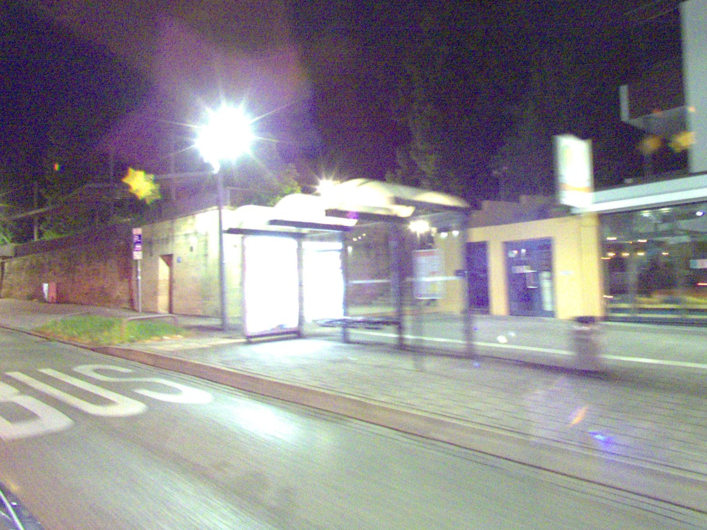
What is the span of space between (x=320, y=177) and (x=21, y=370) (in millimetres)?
55759

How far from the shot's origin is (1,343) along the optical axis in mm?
12003

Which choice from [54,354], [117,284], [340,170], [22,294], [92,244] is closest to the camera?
[54,354]

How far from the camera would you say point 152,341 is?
10.9 meters

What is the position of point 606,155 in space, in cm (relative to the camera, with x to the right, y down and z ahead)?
(1132, -475, 2087)

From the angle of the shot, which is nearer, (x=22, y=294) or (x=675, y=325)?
(x=675, y=325)

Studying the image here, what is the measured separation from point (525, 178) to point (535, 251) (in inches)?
267

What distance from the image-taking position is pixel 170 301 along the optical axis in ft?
62.7

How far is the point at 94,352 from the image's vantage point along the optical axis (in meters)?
10.4

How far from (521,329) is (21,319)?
16.6 meters

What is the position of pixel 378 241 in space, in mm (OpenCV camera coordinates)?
(1103, -943, 20271)

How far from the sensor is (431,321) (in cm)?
1376

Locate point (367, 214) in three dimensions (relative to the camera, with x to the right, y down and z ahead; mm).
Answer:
(251, -852, 8346)

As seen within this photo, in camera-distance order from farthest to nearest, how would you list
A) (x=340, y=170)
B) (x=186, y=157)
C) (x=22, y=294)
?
(x=340, y=170)
(x=186, y=157)
(x=22, y=294)

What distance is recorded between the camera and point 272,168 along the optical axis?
27884mm

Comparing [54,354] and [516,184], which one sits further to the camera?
[516,184]

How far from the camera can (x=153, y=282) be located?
19196 mm

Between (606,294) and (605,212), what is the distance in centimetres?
208

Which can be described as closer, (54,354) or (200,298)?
(54,354)

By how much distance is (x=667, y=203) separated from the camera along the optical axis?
10.8m

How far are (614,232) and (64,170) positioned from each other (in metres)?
52.7

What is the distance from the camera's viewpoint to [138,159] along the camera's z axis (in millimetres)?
51800

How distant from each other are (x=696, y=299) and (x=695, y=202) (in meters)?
2.18
